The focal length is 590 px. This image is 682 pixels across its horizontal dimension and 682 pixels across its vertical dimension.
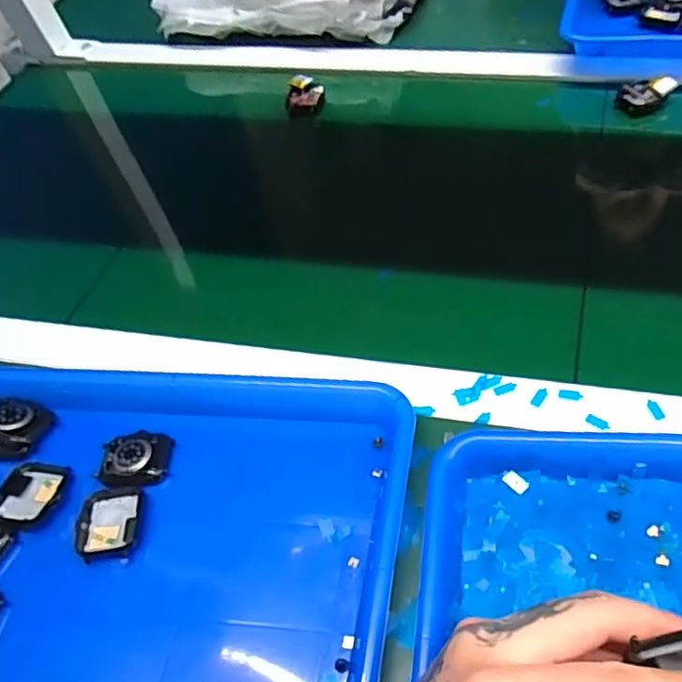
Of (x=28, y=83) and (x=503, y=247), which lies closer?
(x=28, y=83)

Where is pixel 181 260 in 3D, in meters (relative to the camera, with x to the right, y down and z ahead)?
(-0.252, -0.123, 1.081)

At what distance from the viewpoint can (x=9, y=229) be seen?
86.0 cm

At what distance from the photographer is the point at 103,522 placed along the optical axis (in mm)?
389

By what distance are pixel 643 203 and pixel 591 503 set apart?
82.0cm

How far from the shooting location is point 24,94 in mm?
850

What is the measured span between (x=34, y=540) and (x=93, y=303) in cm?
64.8

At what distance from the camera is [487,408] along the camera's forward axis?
391mm

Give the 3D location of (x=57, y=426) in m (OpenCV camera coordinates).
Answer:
(-0.192, 0.064, 0.449)

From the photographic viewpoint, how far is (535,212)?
1.119 metres

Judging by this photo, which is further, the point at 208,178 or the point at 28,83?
the point at 208,178

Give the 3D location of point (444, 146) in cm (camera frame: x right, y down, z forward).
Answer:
(19.7, -34.1, 110.9)

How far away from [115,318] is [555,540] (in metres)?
0.866

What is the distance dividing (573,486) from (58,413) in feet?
1.168

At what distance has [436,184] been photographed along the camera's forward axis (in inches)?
45.21

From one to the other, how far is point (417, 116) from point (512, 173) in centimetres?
38.4

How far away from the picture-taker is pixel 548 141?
1.046 meters

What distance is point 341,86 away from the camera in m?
0.752

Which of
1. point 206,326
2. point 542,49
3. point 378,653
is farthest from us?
point 206,326

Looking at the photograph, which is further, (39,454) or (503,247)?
(503,247)

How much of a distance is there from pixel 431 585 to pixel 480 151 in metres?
0.945

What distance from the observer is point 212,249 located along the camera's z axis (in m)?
1.119

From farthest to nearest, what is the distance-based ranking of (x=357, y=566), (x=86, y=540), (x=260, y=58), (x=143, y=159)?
(x=143, y=159)
(x=260, y=58)
(x=86, y=540)
(x=357, y=566)
